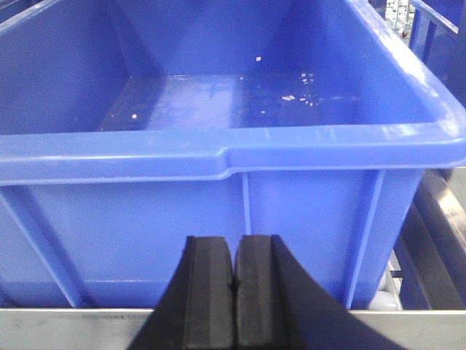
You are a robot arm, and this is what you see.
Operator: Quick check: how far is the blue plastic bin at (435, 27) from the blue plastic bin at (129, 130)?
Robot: approx. 79.8 cm
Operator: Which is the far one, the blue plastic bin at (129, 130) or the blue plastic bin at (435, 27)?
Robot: the blue plastic bin at (435, 27)
